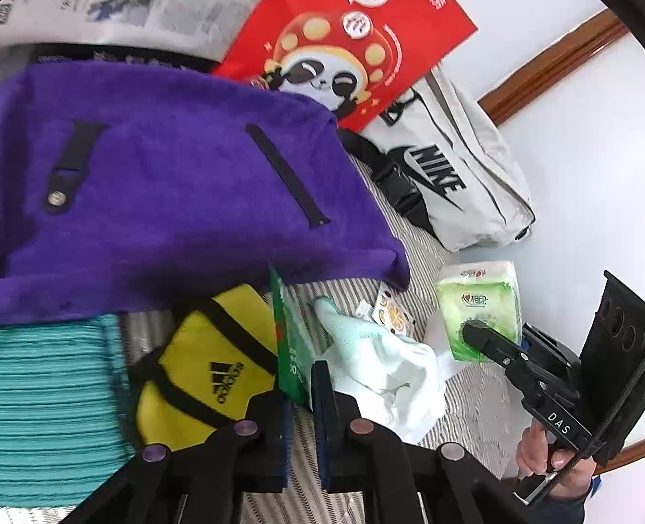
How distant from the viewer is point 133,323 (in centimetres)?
13.4

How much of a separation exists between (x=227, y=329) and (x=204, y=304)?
0.060ft

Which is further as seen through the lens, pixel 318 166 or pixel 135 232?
pixel 318 166

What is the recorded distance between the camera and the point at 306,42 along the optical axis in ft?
0.835

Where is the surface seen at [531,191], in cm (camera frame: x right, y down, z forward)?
(47.8, -17.3, 53.9)

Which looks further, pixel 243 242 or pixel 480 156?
pixel 480 156

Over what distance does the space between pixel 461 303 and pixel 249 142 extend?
23.4cm

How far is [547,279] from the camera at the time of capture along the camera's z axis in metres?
0.513

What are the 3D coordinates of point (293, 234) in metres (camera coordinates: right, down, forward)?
(-0.024, -0.023, 0.244)

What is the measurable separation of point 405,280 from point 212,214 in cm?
20.9

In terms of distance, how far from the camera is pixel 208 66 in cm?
25.0

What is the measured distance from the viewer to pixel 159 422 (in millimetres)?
97

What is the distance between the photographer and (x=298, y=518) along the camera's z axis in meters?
0.131

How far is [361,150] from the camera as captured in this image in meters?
0.416

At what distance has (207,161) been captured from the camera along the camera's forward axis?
22.2 centimetres

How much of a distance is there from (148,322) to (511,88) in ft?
2.566

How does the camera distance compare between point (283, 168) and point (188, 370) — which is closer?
point (188, 370)

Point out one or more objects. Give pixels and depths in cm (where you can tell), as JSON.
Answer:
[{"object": "purple bag", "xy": [161, 177], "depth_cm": 18.6}, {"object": "yellow pouch", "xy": [204, 370], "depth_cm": 13.2}, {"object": "thin green packet", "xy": [288, 341]}]
